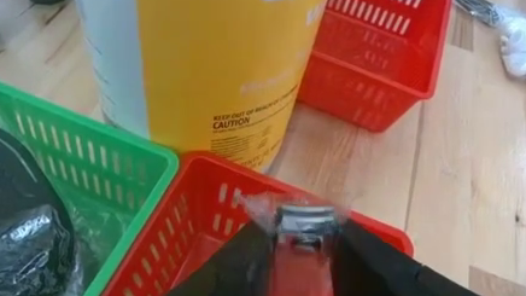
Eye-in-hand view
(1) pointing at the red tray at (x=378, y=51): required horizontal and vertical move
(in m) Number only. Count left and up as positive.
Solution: -0.09, 0.03
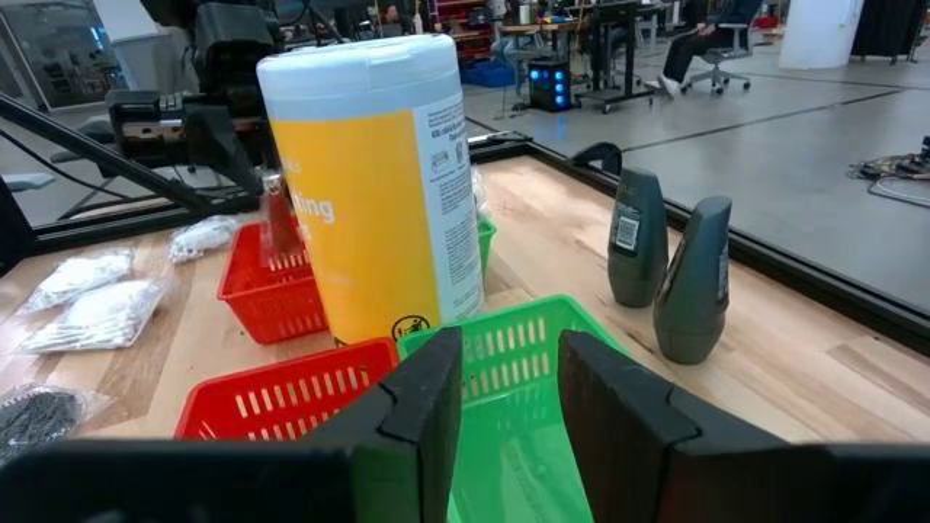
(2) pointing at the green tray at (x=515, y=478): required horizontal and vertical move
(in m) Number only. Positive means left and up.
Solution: -0.02, -0.14
